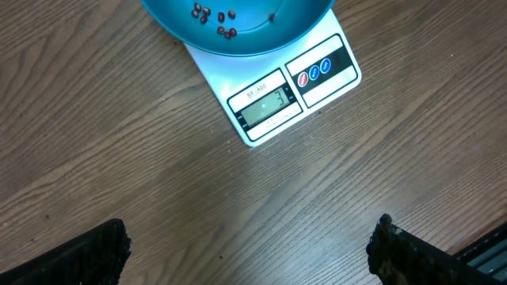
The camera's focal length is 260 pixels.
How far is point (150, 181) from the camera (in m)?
0.302
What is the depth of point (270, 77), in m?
0.277
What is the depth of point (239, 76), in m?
0.274
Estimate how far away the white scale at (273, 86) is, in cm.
28.2
